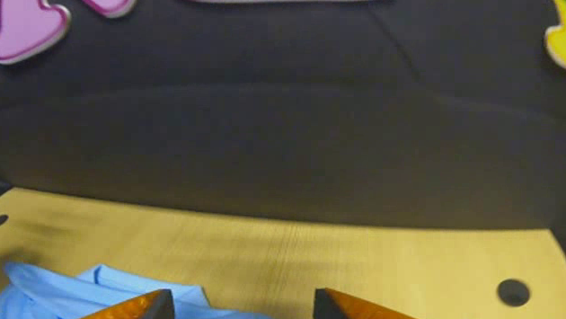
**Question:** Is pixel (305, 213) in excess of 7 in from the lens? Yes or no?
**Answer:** Yes.

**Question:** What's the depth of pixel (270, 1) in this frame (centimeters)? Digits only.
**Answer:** 17

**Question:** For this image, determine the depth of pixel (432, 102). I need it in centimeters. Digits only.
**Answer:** 22

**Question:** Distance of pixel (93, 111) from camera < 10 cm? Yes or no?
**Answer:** No.

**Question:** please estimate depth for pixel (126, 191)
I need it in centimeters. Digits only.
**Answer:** 36

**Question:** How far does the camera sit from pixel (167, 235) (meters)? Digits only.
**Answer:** 0.33

